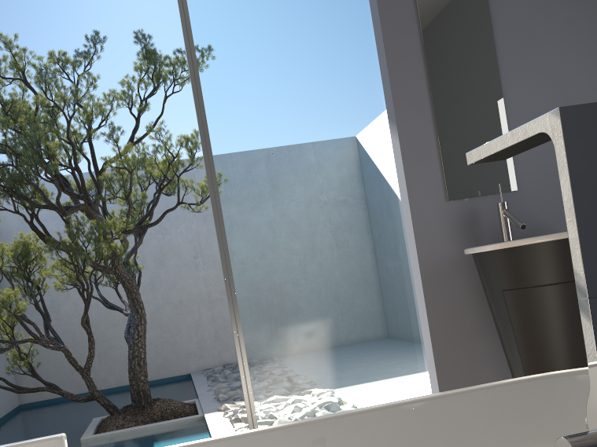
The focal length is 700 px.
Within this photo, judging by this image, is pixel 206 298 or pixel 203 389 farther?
pixel 206 298

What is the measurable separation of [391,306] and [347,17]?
1.40m

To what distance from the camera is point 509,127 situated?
3.43 meters

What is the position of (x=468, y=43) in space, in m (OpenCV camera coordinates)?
(0.80, -0.84, 3.42)

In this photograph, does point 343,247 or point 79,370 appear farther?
point 79,370

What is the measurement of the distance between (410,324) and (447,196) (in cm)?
63

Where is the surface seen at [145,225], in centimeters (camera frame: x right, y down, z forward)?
(-119, 2, 541)

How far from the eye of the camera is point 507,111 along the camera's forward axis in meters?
3.43

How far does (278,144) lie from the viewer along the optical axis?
10.9ft

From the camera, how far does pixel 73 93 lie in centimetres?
529

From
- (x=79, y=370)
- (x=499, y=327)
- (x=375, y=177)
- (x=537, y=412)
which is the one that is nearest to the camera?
(x=537, y=412)

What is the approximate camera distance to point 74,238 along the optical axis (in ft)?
18.0

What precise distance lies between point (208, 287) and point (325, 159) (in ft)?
19.3

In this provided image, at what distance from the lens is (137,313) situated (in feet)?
19.5

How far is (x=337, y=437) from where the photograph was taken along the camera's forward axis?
154cm

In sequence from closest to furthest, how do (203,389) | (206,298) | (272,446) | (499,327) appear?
(272,446)
(499,327)
(203,389)
(206,298)

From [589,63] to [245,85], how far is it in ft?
5.52

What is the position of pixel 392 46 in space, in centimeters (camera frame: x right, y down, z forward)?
(44, -81, 336)

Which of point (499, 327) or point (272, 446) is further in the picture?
point (499, 327)

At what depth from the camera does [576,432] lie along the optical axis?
1.61 metres

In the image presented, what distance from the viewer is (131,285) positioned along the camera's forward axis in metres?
6.02

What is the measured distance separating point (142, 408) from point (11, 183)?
7.01 feet

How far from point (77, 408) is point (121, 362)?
1161 millimetres
